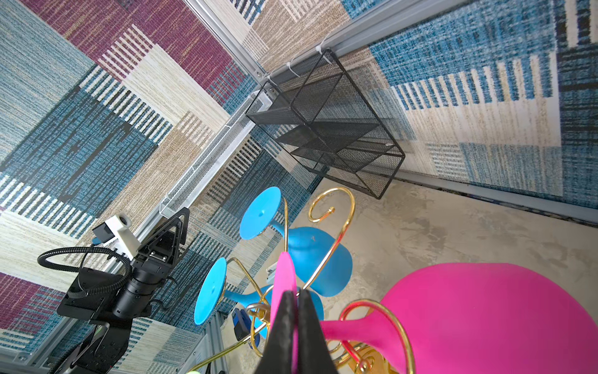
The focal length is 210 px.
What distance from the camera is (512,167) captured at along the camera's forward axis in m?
0.375

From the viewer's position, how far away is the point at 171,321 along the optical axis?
0.768 metres

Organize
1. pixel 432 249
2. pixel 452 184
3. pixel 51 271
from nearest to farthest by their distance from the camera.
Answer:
pixel 432 249
pixel 452 184
pixel 51 271

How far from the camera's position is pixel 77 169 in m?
0.561

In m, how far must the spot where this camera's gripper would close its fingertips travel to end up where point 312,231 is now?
0.224

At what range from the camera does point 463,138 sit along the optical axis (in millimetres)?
398

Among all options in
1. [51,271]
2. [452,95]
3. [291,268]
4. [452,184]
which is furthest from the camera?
[51,271]

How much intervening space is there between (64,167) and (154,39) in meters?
0.396

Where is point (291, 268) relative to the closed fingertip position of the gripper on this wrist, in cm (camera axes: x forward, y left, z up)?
(0.8, 0.3, 1.3)

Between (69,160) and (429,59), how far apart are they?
0.840 m

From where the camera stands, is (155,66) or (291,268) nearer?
(291,268)

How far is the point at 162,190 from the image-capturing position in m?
0.666

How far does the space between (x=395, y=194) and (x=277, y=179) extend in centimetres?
43.6

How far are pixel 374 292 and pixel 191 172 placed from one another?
596 mm

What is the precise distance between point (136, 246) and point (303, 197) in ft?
1.969

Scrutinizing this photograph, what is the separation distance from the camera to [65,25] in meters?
0.498

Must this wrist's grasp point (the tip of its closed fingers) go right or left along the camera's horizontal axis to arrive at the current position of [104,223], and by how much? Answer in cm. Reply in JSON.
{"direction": "left", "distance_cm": 35.2}

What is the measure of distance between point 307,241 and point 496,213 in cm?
37.3

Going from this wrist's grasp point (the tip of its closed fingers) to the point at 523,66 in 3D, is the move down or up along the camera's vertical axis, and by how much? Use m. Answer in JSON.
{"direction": "up", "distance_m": 0.187}

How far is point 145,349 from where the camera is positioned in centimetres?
74.4

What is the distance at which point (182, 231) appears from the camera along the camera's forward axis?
416 millimetres

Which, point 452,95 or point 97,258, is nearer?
point 452,95

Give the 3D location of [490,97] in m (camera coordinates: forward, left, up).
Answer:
(0.312, -0.290, 0.121)

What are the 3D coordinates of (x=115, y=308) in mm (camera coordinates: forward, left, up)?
(386, 332, -211)

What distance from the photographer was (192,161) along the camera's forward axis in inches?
27.12

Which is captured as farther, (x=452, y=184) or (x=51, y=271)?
(x=51, y=271)

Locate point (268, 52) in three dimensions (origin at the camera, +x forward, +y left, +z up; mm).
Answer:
(579, 73, 341)
